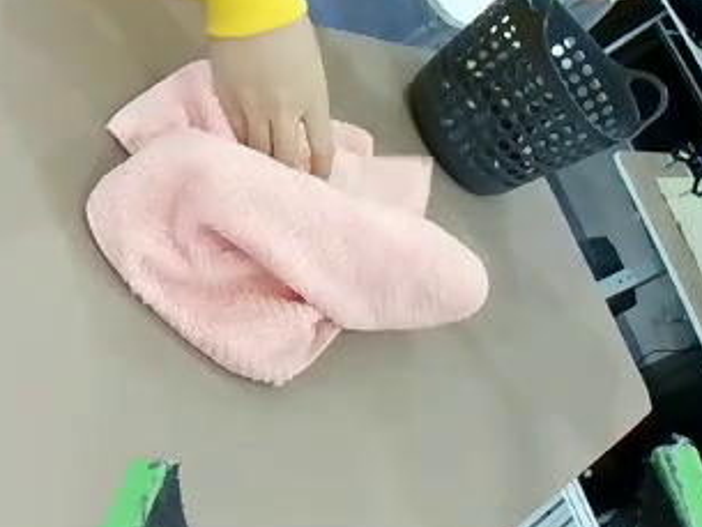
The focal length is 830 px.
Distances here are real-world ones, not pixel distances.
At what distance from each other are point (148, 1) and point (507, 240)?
0.543 meters

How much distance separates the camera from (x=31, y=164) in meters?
0.552

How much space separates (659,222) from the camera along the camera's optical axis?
1944 millimetres

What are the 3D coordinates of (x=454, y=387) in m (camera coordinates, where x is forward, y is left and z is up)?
(0.813, -0.101, -0.123)

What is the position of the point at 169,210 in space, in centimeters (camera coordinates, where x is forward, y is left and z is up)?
(60.8, 13.5, 3.9)

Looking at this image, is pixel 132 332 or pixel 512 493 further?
pixel 512 493

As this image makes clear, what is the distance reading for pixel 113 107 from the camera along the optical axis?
639 millimetres

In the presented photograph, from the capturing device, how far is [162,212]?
607 mm

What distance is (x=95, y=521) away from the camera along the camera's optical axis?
473 millimetres

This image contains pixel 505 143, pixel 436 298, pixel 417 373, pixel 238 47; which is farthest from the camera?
pixel 505 143

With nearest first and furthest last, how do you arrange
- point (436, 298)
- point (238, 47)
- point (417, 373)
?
point (238, 47) → point (436, 298) → point (417, 373)

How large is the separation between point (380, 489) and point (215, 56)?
36.9 cm

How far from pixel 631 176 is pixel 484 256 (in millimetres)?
1111

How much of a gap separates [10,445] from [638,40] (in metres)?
4.459

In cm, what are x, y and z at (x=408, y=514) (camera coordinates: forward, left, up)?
(68.2, -4.6, -21.1)

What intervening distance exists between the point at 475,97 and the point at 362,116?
0.453 feet

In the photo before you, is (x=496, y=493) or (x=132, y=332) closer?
(x=132, y=332)

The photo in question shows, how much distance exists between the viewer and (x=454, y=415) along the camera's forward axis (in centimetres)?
79.2

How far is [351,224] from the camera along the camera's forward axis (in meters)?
0.633

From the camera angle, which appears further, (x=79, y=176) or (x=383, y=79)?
(x=383, y=79)

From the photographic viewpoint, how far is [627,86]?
3.430 ft

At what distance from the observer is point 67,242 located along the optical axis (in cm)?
55.0

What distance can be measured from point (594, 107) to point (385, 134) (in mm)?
325
